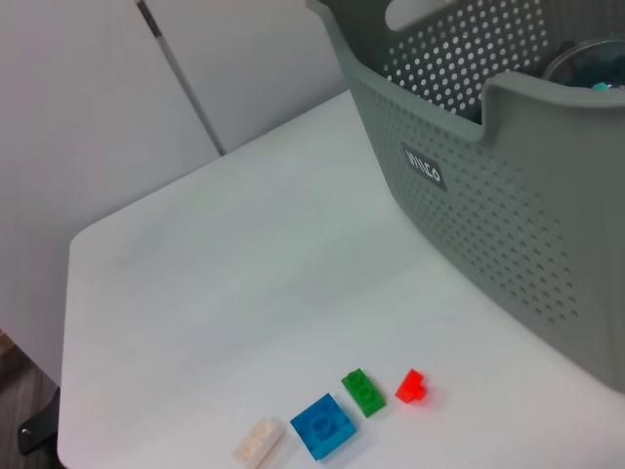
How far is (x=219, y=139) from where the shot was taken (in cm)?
77.8

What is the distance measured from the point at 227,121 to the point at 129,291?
0.881 feet

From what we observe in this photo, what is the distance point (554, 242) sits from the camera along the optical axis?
0.28 metres

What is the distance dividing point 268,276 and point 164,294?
11.6 cm

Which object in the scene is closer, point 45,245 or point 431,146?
point 431,146

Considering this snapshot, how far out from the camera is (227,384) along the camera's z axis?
45.3cm

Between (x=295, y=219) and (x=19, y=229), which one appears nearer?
(x=295, y=219)

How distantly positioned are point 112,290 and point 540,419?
45.4cm

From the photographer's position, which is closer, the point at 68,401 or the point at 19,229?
the point at 68,401

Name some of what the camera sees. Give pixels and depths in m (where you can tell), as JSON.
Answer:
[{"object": "green block", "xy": [363, 392], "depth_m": 0.384}, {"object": "red block", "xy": [411, 387], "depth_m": 0.369}, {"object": "grey-green storage bin", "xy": [487, 194], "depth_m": 0.317}, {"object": "blue block", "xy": [323, 425], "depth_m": 0.376}, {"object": "whitish clear block", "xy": [259, 442]}]

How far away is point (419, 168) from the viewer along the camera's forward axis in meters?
0.40

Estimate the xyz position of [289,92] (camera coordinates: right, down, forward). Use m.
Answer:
(-0.038, -0.191, 0.776)

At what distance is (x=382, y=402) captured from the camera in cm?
37.5

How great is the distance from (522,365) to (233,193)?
1.378 ft

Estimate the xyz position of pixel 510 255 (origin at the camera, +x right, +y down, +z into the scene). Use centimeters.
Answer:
(10.8, 1.0, 33.5)

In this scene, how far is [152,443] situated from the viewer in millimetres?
437

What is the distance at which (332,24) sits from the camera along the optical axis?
42.9 centimetres

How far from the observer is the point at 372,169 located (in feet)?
2.01
